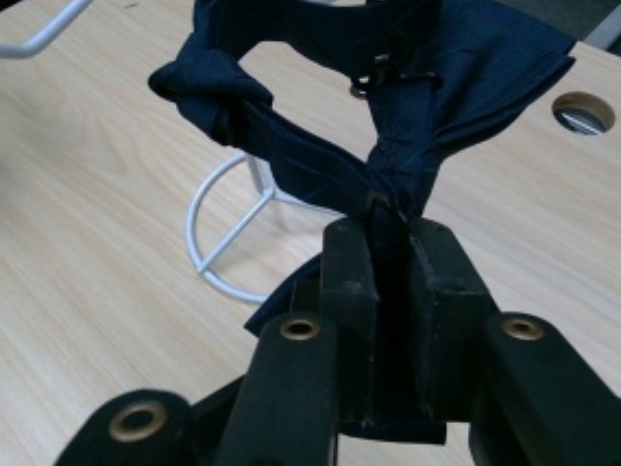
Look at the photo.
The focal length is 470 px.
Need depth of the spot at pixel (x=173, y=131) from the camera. Estimated at 16 in.
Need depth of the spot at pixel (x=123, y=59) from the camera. Estimated at 18 in.
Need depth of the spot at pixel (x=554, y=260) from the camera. Estimated at 12 in.
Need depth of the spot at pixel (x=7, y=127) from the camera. Estimated at 17 in.
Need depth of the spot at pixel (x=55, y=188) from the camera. Estimated at 15 in.
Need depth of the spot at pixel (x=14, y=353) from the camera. Estimated at 12 in.
